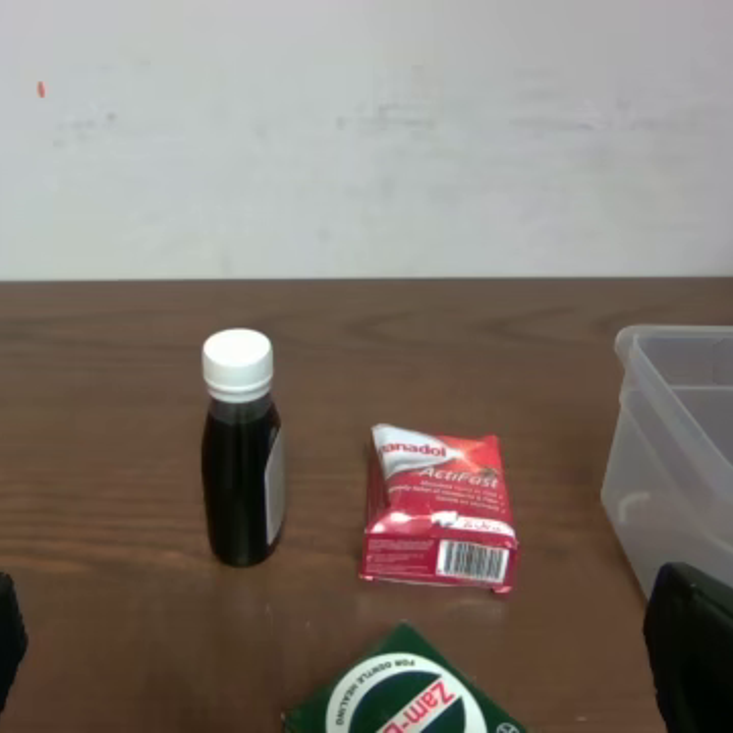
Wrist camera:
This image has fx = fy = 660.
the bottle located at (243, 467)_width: 3.6cm.
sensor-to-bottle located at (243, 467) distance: 29.0cm.
